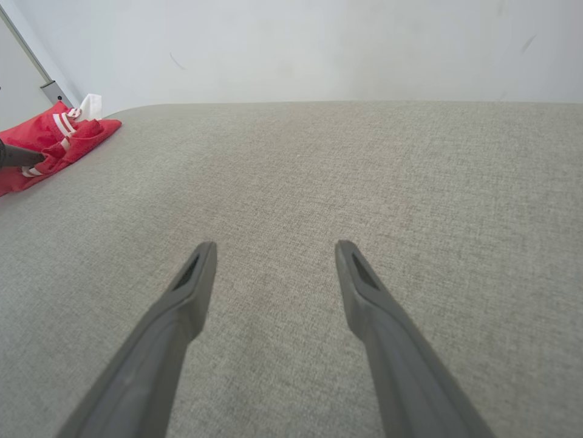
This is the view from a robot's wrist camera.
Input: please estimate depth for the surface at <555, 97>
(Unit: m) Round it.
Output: 0.32 m
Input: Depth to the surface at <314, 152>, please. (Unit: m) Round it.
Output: 0.21 m
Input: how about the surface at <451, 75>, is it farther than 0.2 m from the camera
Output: yes
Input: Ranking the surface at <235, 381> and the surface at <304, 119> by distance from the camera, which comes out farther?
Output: the surface at <304, 119>
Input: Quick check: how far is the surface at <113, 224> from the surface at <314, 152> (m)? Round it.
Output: 0.15 m
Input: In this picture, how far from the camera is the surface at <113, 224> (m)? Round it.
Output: 0.20 m
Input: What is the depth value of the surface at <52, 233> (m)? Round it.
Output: 0.21 m
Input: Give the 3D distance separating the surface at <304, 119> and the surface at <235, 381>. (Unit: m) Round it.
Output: 0.21 m
